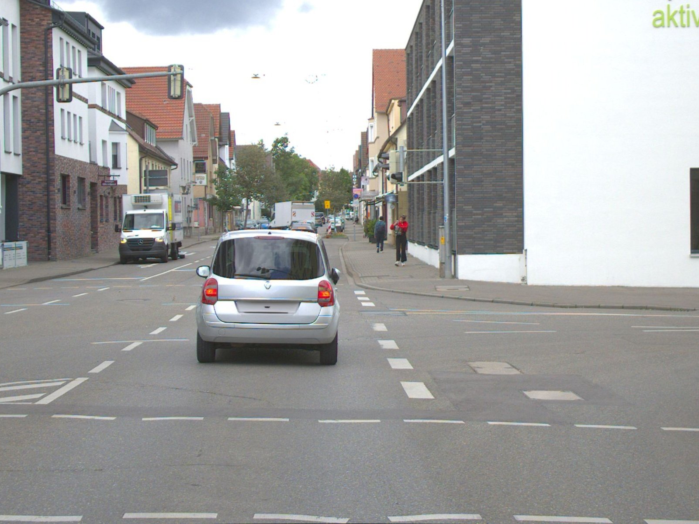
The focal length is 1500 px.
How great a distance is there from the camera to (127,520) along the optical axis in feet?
26.8

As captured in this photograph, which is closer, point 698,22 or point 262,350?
point 262,350

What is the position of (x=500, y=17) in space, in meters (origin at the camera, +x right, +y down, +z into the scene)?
(3.95, -6.37, 39.28)

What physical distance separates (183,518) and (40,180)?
54.2 metres

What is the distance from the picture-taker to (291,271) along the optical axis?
16.7m

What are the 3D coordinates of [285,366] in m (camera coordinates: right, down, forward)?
(-0.75, 1.22, 17.62)

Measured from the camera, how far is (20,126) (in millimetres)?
58582

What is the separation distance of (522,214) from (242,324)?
23.7 m

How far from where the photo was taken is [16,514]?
8274 millimetres

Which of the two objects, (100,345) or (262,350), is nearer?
(262,350)

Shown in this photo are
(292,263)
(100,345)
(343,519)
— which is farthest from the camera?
(100,345)

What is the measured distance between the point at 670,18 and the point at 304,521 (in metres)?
33.0

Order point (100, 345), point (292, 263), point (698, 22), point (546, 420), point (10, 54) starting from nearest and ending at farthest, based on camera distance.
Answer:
point (546, 420), point (292, 263), point (100, 345), point (698, 22), point (10, 54)

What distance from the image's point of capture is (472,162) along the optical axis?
129ft

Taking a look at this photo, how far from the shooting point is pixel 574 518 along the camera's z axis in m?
8.27

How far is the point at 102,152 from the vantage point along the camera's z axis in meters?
69.8

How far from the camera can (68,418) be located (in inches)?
485

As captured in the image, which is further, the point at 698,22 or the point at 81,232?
the point at 81,232

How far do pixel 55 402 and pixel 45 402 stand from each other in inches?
3.7

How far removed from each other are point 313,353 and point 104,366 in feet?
7.95

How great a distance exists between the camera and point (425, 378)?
53.0 feet

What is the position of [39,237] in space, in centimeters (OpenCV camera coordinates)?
(-1266, -100, 6103)

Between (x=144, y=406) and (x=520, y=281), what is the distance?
2679 cm
